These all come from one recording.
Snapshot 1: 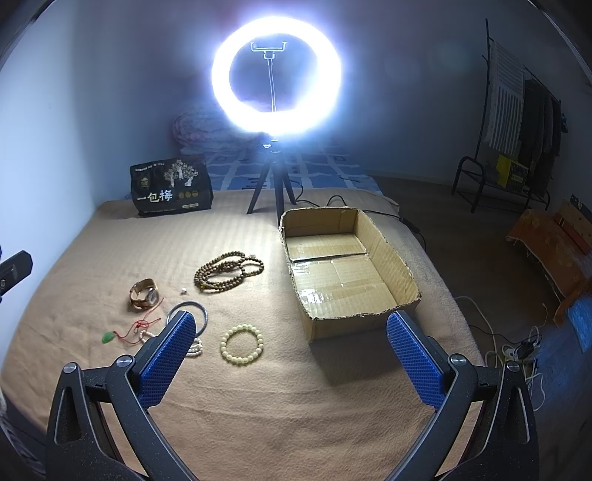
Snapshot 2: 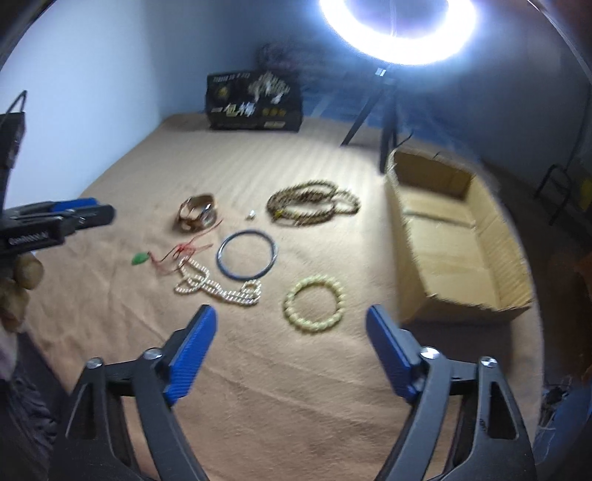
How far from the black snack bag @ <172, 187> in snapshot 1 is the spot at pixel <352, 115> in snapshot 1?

144.3 cm

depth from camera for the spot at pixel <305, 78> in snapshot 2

89.9 cm

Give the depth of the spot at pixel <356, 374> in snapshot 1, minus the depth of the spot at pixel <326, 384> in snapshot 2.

7.6 cm

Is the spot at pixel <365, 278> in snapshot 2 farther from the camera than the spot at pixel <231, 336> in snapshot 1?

nope

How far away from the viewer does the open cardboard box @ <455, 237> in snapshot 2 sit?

26.2 cm

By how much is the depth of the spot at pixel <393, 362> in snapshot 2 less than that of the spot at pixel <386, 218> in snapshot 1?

48.2 cm

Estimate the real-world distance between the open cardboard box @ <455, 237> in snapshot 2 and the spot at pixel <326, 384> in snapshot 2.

25.9 cm

